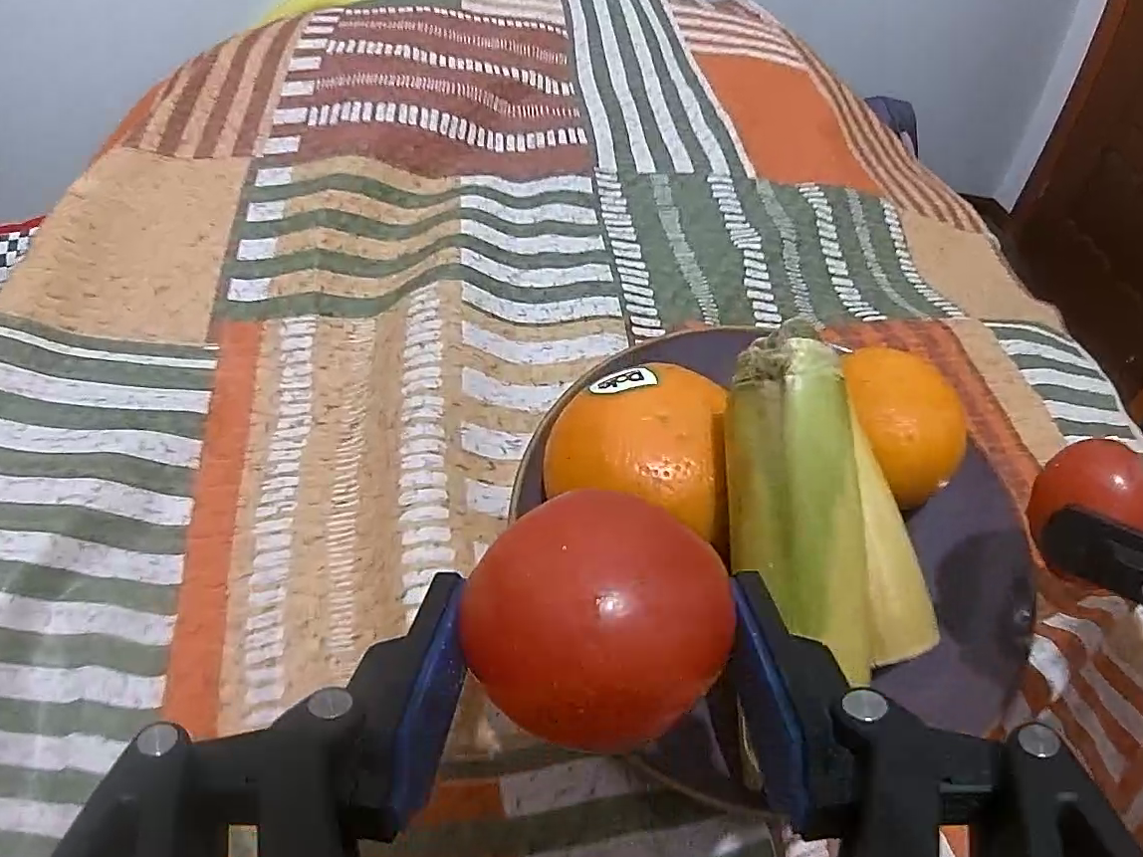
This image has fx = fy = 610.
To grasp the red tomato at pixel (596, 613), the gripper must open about 4.3 cm.
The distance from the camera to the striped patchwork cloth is 22.6 cm.
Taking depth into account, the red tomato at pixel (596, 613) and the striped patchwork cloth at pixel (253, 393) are 20.3 cm apart.
